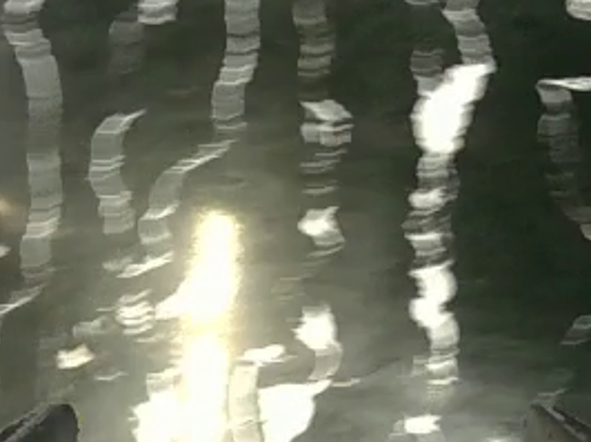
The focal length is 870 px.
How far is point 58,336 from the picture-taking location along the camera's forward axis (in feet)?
1.019

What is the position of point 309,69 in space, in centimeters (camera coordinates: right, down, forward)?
(0.5, -4.7, 27.9)

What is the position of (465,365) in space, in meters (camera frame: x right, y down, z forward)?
(0.053, 0.045, 0.269)

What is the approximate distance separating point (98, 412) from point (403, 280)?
120 mm

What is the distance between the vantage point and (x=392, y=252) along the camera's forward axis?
27.4 centimetres

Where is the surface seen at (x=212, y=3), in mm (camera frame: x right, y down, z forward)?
(-27, -69, 288)

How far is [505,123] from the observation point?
26.3 centimetres

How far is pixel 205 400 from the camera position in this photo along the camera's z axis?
0.295 metres

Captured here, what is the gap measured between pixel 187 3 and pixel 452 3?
0.279 feet

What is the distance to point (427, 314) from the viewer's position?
271 mm

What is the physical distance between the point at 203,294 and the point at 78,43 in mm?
95

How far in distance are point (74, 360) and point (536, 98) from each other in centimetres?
18.0

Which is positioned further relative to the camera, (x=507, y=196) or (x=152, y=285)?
(x=152, y=285)

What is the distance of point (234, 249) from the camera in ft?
0.949

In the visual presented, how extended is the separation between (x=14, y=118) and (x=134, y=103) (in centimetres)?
4.7

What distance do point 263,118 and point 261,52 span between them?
2.1 cm

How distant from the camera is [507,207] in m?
0.263

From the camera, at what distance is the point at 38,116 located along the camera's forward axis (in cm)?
30.8

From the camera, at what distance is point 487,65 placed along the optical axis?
26.4 cm

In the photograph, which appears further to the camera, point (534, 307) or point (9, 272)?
point (9, 272)

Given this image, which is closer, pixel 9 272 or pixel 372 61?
pixel 372 61
